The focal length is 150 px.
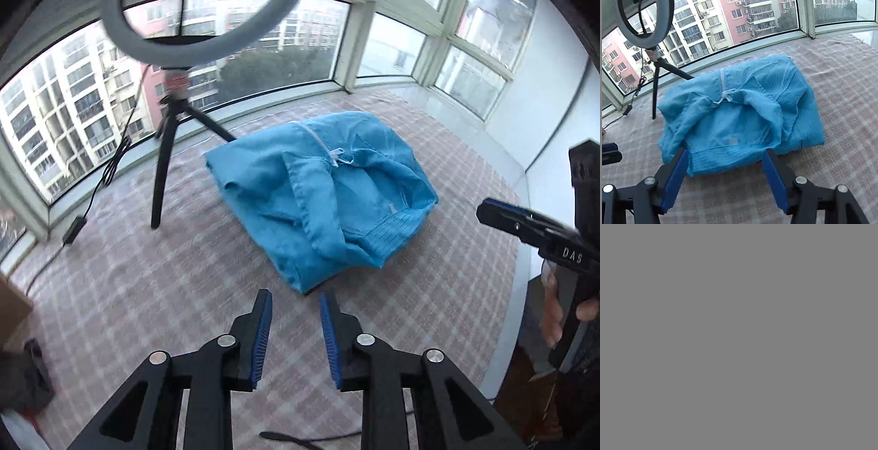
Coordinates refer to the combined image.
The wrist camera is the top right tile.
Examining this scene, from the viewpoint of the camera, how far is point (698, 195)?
0.833 ft

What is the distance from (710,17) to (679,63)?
220mm

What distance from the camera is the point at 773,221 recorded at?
0.201 meters

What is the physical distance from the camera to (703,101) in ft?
1.002

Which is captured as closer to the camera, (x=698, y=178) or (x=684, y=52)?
(x=698, y=178)

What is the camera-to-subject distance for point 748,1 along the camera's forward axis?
0.467m

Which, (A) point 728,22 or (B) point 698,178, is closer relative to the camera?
(B) point 698,178

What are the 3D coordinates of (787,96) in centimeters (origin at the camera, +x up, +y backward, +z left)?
(2.8, -27.8, -9.0)

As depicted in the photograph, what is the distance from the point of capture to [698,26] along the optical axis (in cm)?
48.5

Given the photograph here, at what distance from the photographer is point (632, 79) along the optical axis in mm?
525

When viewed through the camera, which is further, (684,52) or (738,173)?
(684,52)

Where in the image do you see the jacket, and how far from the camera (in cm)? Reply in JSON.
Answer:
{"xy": [744, 116], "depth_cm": 29.0}

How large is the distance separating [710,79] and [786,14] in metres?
0.474

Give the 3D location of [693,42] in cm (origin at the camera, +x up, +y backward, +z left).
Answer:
(26.7, -52.0, 17.1)

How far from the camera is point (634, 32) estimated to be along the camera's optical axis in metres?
0.301

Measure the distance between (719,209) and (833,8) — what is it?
0.957 meters

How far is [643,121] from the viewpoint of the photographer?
16.77 inches

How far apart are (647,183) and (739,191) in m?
0.218

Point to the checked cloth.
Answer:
(860, 119)
